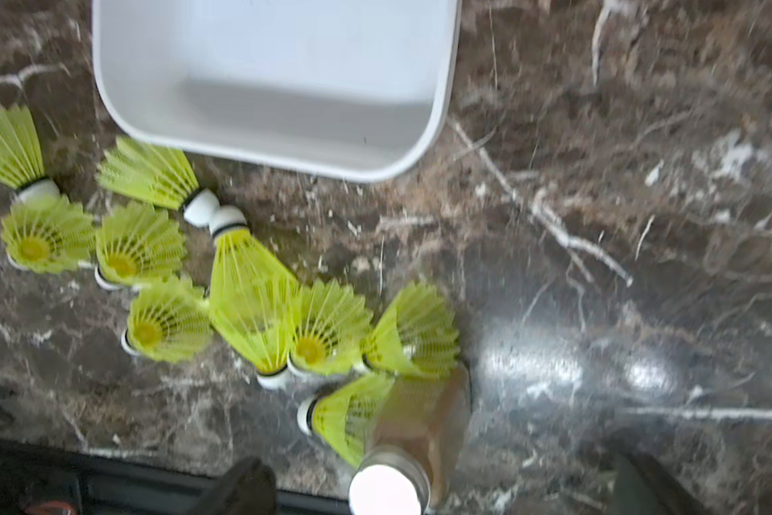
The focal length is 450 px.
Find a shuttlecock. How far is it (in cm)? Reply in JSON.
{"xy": [414, 340], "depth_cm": 30.6}
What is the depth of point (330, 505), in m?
0.386
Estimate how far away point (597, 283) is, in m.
0.311
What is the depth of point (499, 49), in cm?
30.5
